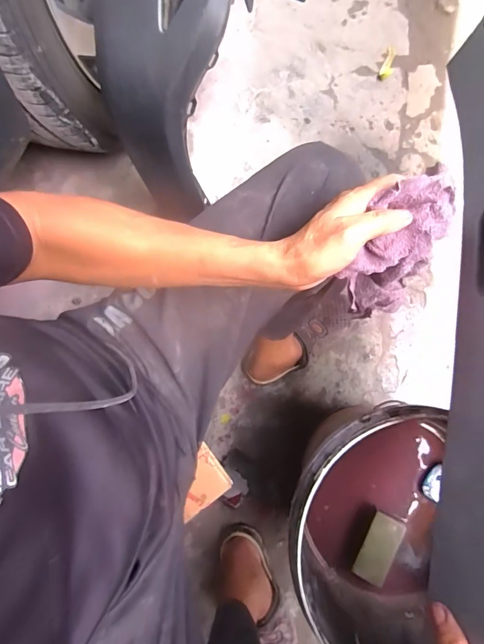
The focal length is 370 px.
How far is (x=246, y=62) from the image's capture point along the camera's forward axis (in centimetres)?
89.5

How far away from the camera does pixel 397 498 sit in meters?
0.570

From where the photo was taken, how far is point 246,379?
0.806 m

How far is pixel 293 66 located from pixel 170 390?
87.3cm

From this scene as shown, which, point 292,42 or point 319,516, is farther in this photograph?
point 292,42

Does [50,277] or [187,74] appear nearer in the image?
[50,277]

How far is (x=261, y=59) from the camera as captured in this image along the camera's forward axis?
895 millimetres

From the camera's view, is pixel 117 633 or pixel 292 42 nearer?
pixel 117 633

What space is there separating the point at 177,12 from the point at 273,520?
858mm

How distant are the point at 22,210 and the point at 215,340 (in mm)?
226

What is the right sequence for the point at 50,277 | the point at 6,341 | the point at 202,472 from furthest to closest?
the point at 202,472 > the point at 50,277 > the point at 6,341

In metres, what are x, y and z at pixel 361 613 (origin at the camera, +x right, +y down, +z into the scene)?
(0.171, 0.399, 0.512)

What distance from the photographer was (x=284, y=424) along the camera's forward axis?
2.609ft

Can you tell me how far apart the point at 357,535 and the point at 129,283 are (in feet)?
1.644

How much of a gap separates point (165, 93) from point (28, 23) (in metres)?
0.193

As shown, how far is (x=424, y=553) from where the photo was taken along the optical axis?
1.816ft

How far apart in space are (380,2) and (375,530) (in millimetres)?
1220

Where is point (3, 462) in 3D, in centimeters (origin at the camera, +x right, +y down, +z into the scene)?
(-13.1, 7.8, 23.1)

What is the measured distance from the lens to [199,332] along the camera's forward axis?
45.0 cm

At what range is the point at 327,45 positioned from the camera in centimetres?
88.6

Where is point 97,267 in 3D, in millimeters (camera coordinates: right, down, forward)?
(-129, -54, 358)

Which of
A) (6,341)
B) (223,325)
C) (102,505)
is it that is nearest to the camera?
(6,341)

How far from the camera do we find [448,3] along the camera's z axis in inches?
33.34
